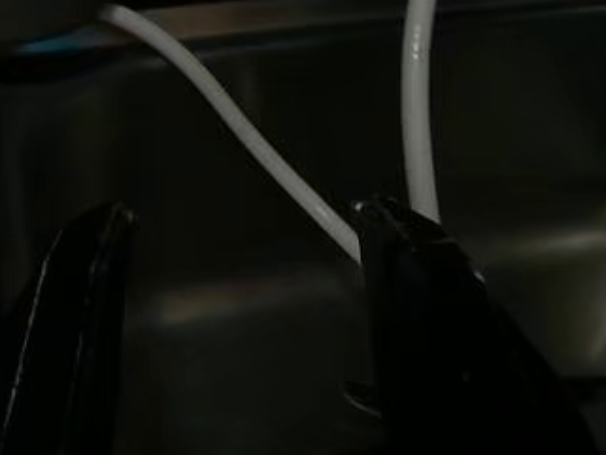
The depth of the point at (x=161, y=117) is 0.414 metres.
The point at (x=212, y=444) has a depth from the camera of 0.457 metres.
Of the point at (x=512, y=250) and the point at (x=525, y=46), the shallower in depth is the point at (x=525, y=46).
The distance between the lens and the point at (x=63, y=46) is 0.366 metres.
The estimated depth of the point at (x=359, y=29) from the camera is 0.437 metres.
